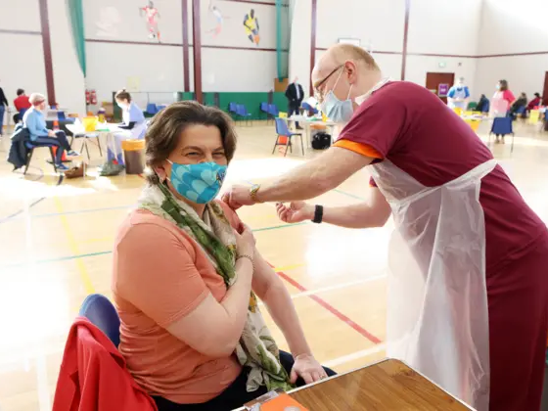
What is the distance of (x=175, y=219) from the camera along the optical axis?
131 cm

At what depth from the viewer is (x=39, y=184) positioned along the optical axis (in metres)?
7.17

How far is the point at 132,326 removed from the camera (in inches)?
49.4

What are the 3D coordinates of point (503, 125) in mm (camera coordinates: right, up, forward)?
(5433, 1888, 10910)

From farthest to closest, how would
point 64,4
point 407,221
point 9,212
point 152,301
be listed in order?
point 64,4 > point 9,212 > point 407,221 > point 152,301

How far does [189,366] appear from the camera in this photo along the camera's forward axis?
127 centimetres

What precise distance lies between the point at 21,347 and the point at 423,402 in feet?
8.30

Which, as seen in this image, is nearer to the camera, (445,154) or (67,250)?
(445,154)

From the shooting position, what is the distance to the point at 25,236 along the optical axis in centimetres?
478

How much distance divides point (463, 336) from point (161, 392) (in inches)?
40.8

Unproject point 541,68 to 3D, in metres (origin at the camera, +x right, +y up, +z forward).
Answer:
(11.21, 5.76, 19.30)

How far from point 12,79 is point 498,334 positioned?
53.2 ft

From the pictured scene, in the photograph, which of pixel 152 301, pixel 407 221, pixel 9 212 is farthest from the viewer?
pixel 9 212

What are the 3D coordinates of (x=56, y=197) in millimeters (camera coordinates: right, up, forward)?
(-3024, 115, 6413)

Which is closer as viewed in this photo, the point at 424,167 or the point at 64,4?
the point at 424,167

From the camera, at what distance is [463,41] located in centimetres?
2156

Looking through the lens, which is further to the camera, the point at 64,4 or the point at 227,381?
the point at 64,4

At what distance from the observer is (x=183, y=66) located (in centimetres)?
1684

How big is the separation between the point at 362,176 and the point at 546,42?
15.8 meters

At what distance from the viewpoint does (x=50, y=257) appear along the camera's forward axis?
13.7ft

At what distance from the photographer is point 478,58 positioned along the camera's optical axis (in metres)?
22.2

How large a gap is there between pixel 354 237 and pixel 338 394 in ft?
12.7

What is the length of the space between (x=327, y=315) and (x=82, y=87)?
47.7 feet
